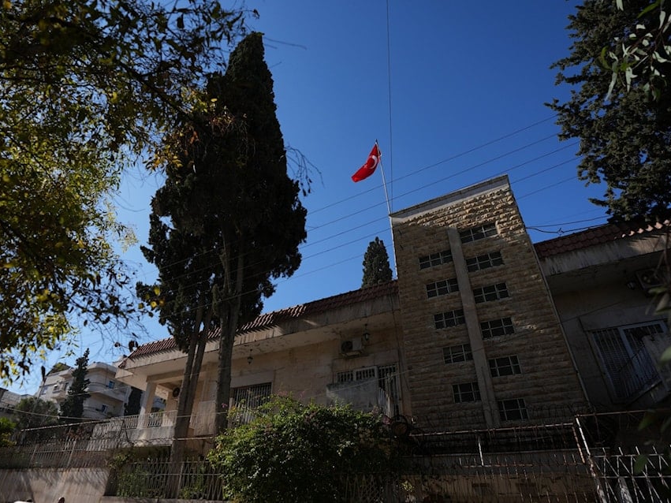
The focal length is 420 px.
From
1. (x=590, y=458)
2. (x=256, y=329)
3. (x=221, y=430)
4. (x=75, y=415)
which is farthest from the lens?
(x=75, y=415)

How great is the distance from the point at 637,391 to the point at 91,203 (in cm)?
1313

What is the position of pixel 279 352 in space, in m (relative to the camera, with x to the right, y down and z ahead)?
(-2.34, 4.17, 17.32)

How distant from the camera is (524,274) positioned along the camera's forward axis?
1232 centimetres

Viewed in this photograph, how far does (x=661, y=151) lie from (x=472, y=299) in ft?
20.4

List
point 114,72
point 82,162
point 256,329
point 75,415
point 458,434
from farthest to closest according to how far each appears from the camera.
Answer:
point 75,415
point 256,329
point 458,434
point 82,162
point 114,72

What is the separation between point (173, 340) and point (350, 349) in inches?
319

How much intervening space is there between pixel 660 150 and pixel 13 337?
14.7m

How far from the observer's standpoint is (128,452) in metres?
13.8

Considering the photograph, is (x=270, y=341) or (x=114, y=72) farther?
(x=270, y=341)

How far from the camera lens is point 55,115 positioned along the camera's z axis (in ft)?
18.3

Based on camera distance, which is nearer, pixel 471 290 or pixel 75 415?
pixel 471 290

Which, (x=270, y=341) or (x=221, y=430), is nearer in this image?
(x=221, y=430)

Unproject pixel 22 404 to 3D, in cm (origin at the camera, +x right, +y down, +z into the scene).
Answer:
(-2816, 1373, 3638)

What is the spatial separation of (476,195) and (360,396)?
24.9ft

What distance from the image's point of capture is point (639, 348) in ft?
38.4

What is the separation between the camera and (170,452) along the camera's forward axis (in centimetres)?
1374

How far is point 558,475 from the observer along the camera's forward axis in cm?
901

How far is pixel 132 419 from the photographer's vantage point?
1565cm

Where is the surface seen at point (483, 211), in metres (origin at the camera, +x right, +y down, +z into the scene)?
(4.80, -1.29, 13.94)

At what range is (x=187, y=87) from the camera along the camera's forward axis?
5.17 metres

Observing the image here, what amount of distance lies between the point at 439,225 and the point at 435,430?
21.4ft

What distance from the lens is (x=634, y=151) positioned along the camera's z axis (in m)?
12.3
